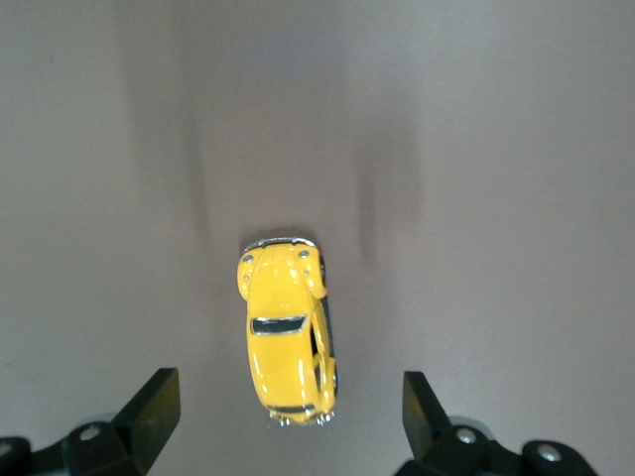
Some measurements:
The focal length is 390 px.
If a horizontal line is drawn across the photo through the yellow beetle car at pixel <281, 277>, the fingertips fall below it.
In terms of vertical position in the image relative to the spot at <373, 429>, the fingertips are further up.
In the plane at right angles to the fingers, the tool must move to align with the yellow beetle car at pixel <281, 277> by 9mm left and 36mm up.
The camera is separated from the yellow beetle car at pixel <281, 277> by 200mm.
